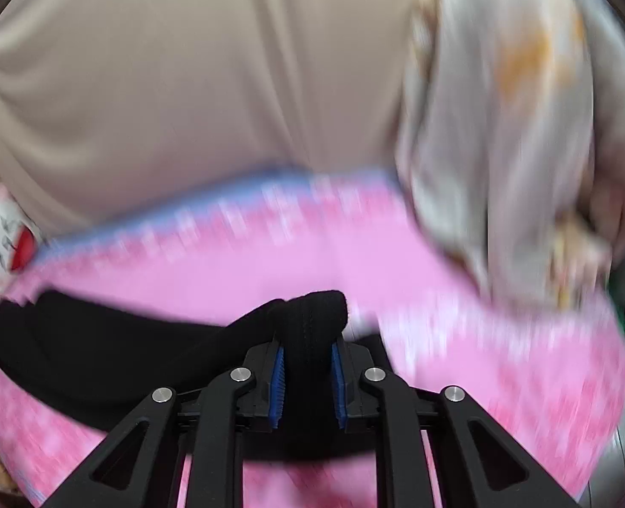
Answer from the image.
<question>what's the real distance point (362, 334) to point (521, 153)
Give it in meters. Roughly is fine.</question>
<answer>0.25 meters</answer>
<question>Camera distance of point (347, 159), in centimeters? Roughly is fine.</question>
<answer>45 centimeters</answer>
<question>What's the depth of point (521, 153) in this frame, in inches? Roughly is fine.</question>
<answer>8 inches</answer>
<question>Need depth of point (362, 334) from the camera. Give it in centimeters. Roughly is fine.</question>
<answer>24 centimeters</answer>
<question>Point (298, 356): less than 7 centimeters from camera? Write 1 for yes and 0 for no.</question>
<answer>0</answer>
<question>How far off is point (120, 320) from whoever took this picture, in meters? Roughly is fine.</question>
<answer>0.29 meters</answer>
